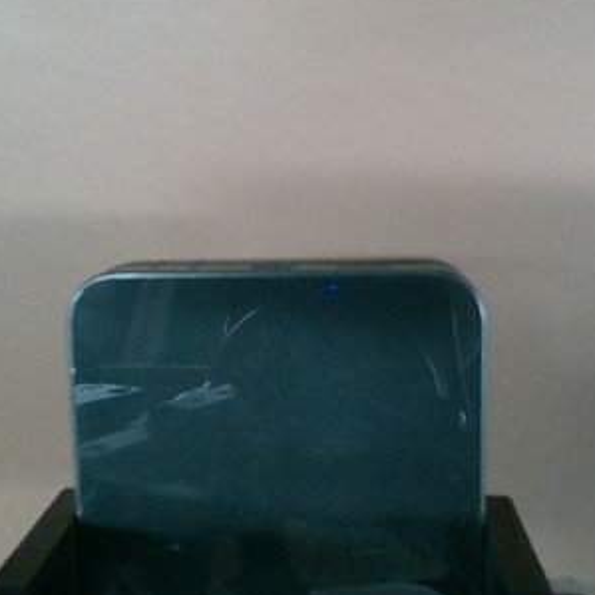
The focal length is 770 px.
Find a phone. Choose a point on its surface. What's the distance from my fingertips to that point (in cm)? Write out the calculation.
Where the fingertips would meet: at (292, 524), depth ≈ 16.4 cm
Phone: at (279, 414), depth ≈ 13.5 cm
Forward = object depth - fingertip depth = 13.5 - 16.4 = -2.9 cm
Right of the fingertips ≈ 0.0 cm
Down from the fingertips ≈ -3.0 cm
Straight-line distance = √(forward² + right² + down²) = √((-2.9)² + 0.0² + (-3.0)²) = 4.2 cm
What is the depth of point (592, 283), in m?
0.246
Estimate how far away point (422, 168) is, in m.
0.236
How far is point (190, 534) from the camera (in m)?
0.136
